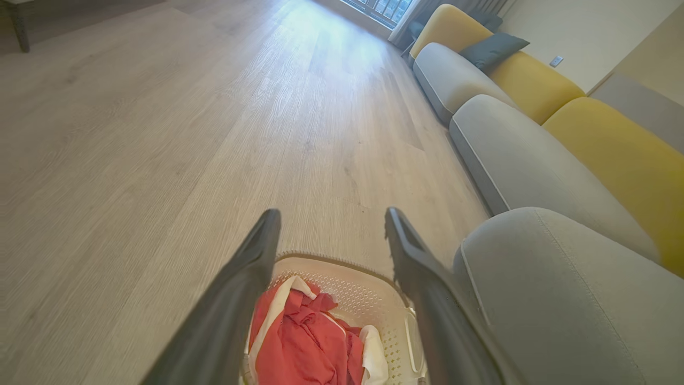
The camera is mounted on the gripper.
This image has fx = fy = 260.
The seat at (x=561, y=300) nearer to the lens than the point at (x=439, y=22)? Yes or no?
yes

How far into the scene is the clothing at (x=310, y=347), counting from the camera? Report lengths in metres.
0.454

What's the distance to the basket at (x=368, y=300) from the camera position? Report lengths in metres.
0.554

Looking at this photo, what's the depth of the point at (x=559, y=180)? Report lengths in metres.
1.003

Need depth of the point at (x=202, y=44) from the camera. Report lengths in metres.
1.180

